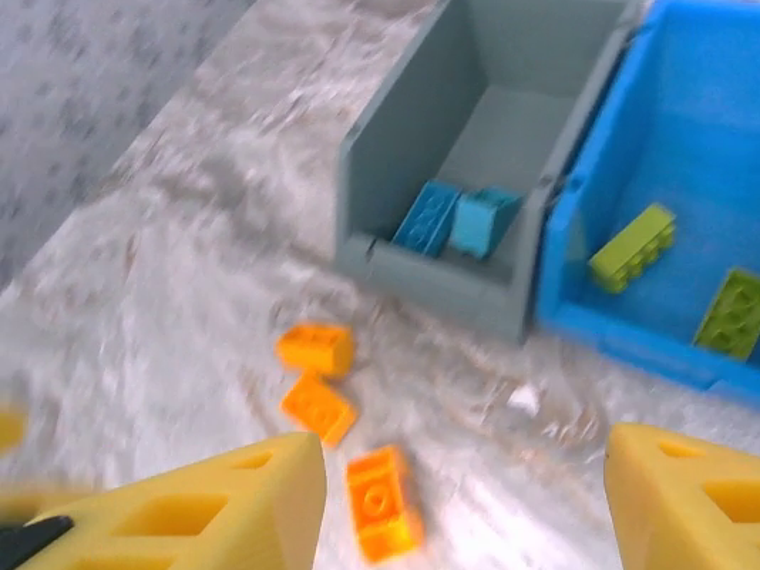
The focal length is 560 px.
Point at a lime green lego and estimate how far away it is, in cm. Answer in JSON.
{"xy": [636, 245], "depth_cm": 38.0}
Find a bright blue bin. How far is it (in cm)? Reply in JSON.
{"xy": [745, 114], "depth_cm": 42.5}
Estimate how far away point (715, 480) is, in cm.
7.0
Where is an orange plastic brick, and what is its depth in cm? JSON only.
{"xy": [387, 520], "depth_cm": 32.8}
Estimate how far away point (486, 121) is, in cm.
51.0
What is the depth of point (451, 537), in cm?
35.0
